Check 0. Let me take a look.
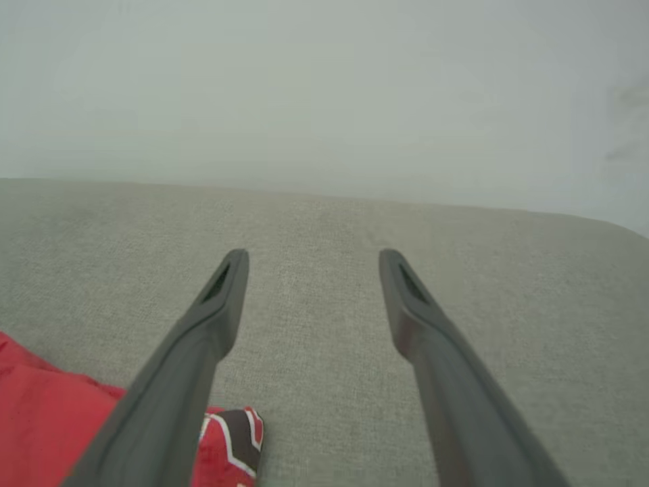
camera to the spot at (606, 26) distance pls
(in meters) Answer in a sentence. The depth is 0.42 m.
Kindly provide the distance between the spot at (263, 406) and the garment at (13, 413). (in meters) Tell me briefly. About 0.14 m apart.
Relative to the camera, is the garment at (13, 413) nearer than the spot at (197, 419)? no
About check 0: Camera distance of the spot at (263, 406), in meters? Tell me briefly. 0.21 m or so.
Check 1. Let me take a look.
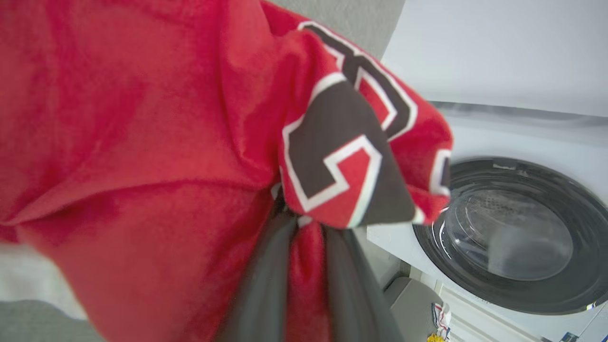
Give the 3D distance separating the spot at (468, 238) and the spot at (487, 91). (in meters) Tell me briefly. Roughly 0.43 m.
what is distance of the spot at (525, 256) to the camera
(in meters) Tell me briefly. 0.60 m.
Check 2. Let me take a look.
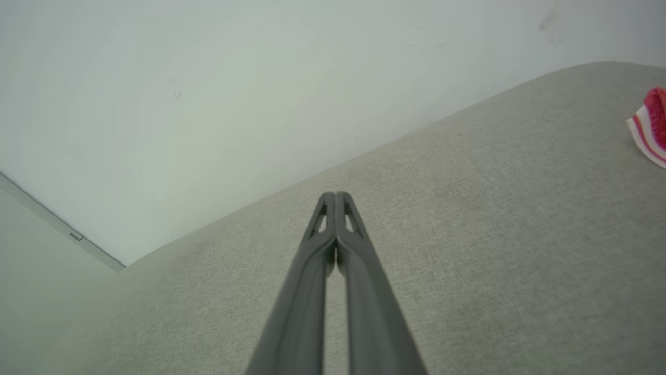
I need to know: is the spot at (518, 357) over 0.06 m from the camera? yes
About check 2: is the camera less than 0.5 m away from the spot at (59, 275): no
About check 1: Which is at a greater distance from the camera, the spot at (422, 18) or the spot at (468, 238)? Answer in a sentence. The farther one is the spot at (468, 238).
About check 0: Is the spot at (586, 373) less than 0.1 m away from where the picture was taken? no
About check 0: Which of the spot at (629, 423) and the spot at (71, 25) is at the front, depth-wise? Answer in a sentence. The spot at (629, 423) is closest.
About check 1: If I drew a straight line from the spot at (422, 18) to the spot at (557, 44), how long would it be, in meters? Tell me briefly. Best guess: 0.26 m.
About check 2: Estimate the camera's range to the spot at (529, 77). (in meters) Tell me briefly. Somewhere near 0.52 m.
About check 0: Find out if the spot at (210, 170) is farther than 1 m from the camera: no
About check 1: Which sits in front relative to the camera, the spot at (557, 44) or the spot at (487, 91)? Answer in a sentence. That's the spot at (557, 44).
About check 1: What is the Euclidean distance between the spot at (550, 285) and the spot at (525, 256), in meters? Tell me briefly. Around 0.08 m.
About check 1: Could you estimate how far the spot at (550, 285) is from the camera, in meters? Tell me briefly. 0.54 m.
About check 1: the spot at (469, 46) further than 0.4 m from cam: yes
